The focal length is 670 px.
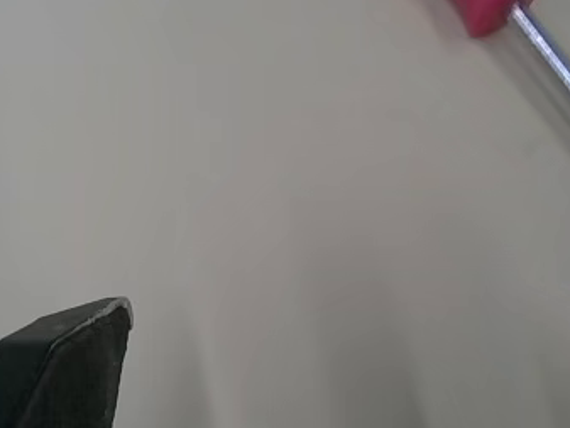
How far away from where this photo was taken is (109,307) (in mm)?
91

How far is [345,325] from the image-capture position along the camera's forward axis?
13.9 cm

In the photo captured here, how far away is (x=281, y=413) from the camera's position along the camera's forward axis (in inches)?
5.20

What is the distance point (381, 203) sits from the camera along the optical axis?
15.0 centimetres

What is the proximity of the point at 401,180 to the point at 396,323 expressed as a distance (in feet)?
0.110

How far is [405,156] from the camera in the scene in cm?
15.4

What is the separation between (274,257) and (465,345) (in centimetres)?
4.4

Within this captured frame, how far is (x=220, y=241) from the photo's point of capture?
145mm

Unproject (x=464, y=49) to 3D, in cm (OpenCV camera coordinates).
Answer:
(4.5, -4.1, 16.8)

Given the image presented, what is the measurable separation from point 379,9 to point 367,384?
0.093m

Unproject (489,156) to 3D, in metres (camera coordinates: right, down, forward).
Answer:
(0.048, -0.013, 0.154)

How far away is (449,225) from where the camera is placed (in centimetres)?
14.7

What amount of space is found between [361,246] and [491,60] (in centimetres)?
5.9

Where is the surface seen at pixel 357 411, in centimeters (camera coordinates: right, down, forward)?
(1.5, 4.0, 13.2)

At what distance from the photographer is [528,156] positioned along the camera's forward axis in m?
0.154

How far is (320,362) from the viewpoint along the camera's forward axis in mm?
136
